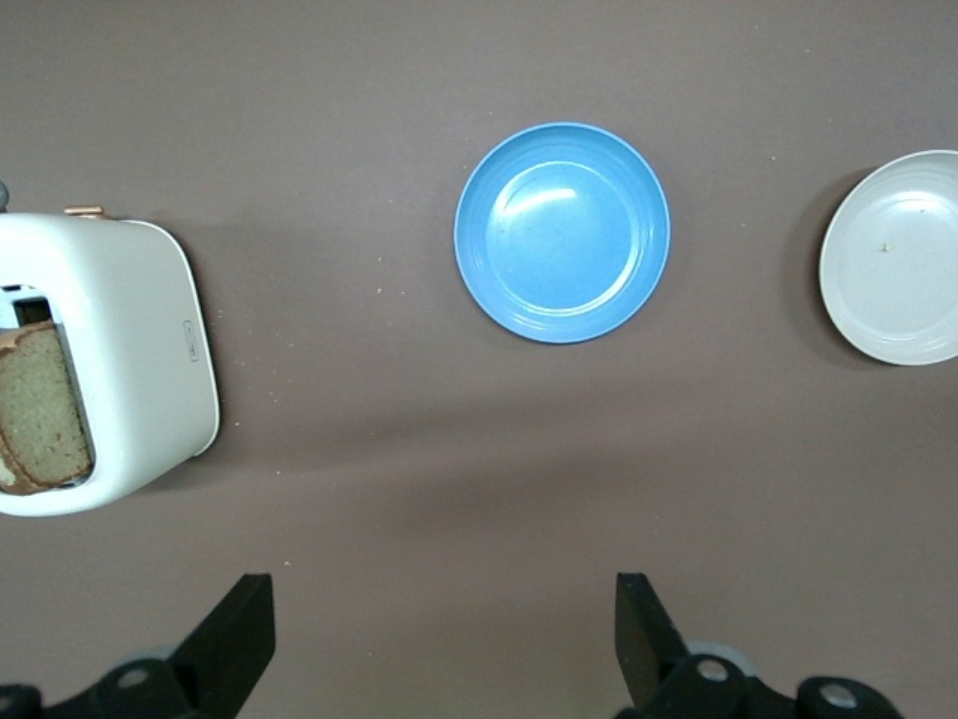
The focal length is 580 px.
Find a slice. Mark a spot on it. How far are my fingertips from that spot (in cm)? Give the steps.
Where the fingertips would meet: pixel (447, 585), depth ≈ 16.4 cm
Slice: pixel (45, 450), depth ≈ 38.3 cm
Forward = object depth − fingertip depth = 38.3 − 16.4 = 21.9 cm
Right of the fingertips ≈ -28.2 cm
Down from the fingertips ≈ -0.6 cm
Straight-line distance = √(forward² + right² + down²) = √(21.9² + (-28.2)² + (-0.6)²) = 35.7 cm
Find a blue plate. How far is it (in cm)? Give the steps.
Pixel: (563, 210)
Opposite edges: (485, 310), (639, 155)
Size in pixels = √((639 − 485)² + (310 − 155)²) = 218 px
Real size ≈ 19.9 cm
Distance from the camera = focal length × real size / size in pixels = 580 × 19.9 / 218 = 52.9 cm
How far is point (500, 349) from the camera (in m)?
0.57
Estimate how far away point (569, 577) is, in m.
0.61
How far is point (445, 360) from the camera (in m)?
0.57
